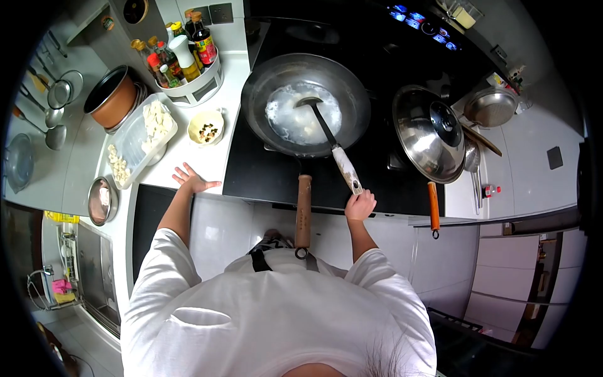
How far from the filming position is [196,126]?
59.2 cm

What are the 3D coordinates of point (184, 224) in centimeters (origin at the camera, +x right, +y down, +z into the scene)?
(-25.5, 8.6, 37.7)

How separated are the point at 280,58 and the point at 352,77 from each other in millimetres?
228

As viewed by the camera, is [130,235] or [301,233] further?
[130,235]

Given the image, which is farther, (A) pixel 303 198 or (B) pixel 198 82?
(B) pixel 198 82

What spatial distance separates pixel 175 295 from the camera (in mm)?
190

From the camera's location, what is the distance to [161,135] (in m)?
0.477

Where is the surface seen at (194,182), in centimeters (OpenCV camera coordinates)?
(-30.1, -1.3, 50.4)

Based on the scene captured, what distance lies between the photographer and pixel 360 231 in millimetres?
536

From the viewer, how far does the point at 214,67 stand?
1.746 feet

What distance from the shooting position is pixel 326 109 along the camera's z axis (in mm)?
553

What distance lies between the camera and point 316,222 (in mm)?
1393

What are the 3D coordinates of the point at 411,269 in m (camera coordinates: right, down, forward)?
(0.986, 0.717, 1.366)

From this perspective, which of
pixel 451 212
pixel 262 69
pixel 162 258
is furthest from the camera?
pixel 451 212

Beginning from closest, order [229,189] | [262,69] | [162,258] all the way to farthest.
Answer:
[162,258] → [262,69] → [229,189]

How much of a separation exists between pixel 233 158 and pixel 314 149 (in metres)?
0.284

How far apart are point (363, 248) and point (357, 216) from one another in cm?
12.5

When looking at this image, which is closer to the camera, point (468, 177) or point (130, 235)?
point (130, 235)

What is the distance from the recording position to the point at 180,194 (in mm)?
436

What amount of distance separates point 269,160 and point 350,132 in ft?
0.882

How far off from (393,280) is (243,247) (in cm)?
114.7

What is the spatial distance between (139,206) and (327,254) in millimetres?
1230

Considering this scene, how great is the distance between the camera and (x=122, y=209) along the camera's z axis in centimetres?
51.3
